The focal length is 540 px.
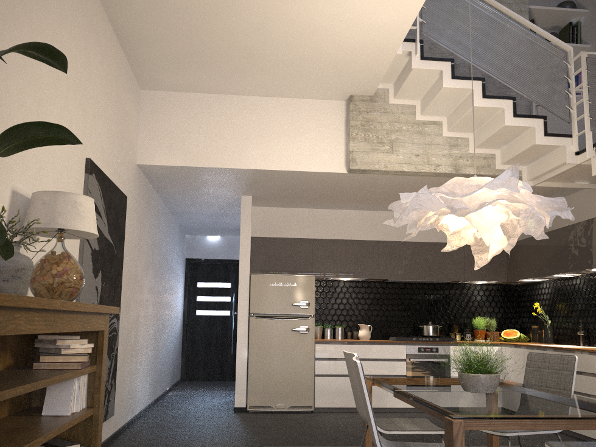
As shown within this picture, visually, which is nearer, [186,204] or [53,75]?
[53,75]

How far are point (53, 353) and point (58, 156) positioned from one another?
129cm

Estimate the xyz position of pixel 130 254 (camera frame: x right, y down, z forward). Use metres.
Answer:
(-1.71, 0.32, 5.50)

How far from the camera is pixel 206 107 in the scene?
232 inches

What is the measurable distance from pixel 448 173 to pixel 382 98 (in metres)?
1.08

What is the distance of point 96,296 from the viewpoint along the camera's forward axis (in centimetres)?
419

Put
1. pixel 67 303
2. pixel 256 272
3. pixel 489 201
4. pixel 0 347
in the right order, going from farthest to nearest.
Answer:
pixel 256 272 → pixel 489 201 → pixel 0 347 → pixel 67 303

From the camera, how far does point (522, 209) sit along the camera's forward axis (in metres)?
3.07

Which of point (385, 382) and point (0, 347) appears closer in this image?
point (0, 347)

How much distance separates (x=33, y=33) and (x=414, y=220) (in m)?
2.51

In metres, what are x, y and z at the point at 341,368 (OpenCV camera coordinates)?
(0.55, 1.84, 6.76)

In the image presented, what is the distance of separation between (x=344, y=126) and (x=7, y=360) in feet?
14.0

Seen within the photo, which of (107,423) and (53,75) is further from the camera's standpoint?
(107,423)

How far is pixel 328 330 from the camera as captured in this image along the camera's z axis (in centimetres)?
726

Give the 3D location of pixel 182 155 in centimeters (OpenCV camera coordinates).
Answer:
(-123, -72, 577)

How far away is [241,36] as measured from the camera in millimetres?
4752

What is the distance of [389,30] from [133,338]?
3.96 meters

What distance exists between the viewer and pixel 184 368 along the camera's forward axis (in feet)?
32.5

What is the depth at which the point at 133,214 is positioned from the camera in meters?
5.61

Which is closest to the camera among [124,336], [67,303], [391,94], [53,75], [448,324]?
[67,303]

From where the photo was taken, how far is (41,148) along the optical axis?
10.3ft

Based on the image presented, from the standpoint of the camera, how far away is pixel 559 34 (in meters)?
6.89

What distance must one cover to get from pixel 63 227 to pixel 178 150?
3.14 metres
